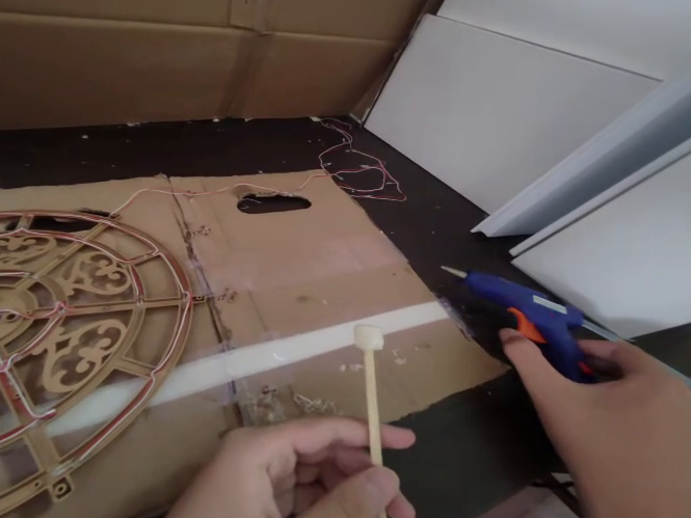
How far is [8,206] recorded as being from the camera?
9.43 inches

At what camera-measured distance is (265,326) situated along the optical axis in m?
0.26

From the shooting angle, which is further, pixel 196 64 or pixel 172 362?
pixel 196 64

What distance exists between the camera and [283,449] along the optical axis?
0.543 feet

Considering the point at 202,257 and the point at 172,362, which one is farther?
the point at 202,257

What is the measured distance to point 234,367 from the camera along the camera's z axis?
0.23 m

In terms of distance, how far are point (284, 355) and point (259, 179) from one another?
0.26m

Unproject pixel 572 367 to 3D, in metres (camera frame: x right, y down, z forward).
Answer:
(0.159, 0.101, 0.298)

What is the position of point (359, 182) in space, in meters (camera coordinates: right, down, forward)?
(0.016, -0.138, 0.444)

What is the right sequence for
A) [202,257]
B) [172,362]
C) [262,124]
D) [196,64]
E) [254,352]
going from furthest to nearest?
[262,124] > [196,64] > [202,257] > [254,352] > [172,362]

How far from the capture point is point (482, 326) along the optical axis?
336 millimetres

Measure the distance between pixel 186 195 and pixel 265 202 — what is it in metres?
0.09

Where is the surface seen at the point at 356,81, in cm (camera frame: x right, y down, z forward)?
(1.8, -39.3, 51.8)

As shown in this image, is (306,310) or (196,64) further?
(196,64)

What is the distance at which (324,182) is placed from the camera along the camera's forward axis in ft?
1.37

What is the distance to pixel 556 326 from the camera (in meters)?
0.33

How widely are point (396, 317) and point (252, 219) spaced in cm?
18.2

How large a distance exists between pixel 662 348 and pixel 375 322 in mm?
321

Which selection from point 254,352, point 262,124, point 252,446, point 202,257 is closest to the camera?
point 252,446

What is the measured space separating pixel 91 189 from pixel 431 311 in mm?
363

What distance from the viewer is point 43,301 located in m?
0.21

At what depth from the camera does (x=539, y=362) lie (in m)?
0.28

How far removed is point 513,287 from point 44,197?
451 millimetres
